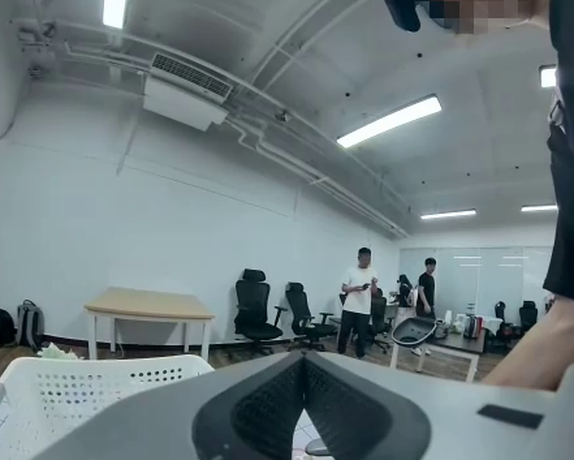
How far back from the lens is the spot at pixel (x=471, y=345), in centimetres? 111.4cm
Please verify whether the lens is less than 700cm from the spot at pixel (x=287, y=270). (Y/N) Y
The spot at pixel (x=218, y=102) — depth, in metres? 2.055m
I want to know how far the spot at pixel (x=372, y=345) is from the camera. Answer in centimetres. 302.6cm
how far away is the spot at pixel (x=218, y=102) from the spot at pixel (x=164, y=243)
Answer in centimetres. 176.6cm
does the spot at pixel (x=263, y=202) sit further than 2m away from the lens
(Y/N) Y
